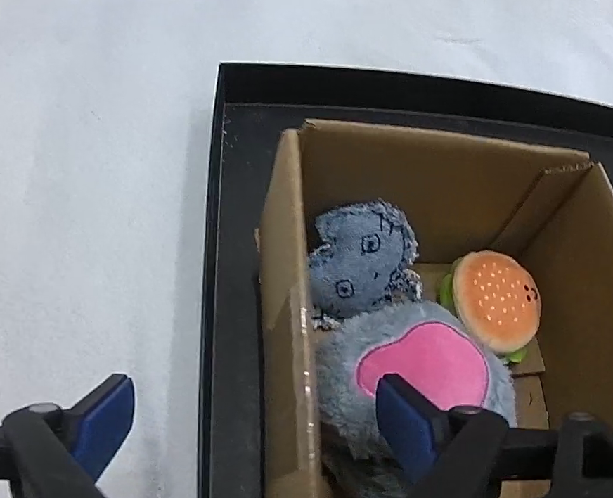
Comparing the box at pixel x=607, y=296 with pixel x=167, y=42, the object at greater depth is pixel x=167, y=42.
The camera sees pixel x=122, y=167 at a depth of 0.309 m.
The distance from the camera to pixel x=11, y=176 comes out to 0.293 m.
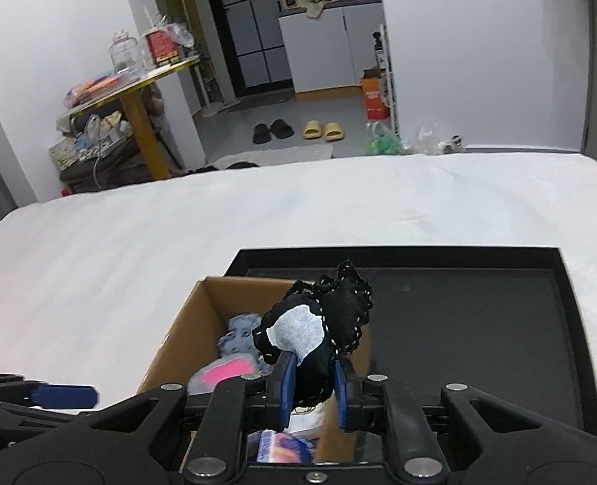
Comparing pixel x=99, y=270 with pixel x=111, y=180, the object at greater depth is pixel x=111, y=180.
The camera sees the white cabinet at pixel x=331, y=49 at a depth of 2.389 m.
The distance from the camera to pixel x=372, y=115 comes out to 2.077 m.
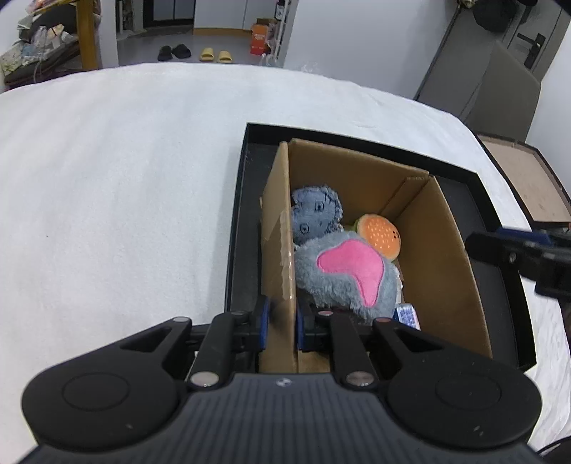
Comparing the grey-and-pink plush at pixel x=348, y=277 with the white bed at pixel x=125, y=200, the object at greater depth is the white bed.
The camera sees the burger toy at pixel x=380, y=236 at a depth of 0.242 m.
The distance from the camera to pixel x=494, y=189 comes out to 0.435 m.
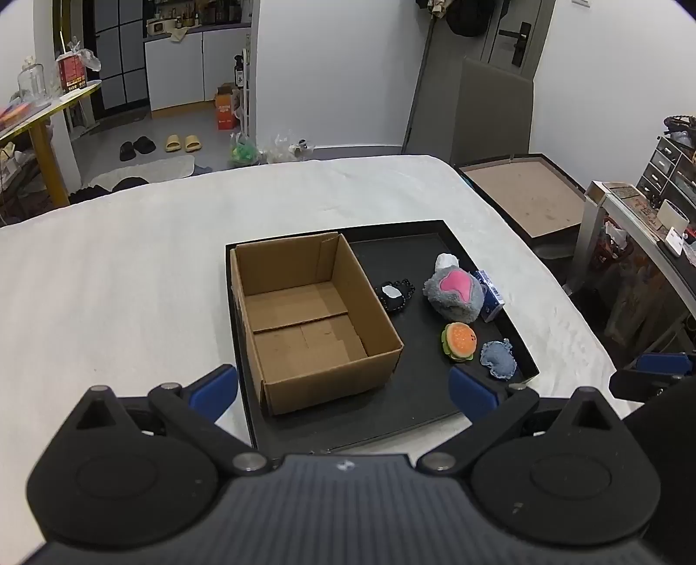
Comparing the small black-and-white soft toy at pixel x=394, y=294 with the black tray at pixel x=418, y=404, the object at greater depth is the small black-and-white soft toy.
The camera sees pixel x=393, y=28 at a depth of 1.239 m.
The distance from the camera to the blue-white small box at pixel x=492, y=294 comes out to 0.467 m.
